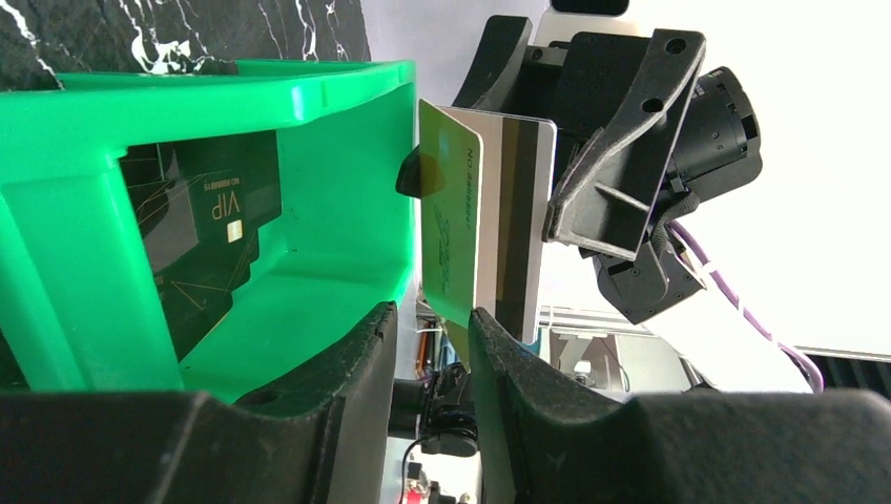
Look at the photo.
Input: I need to know whether the green bin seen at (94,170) is less than 2 inches from the hand's fingertips.
A: No
B: Yes
Output: A: No
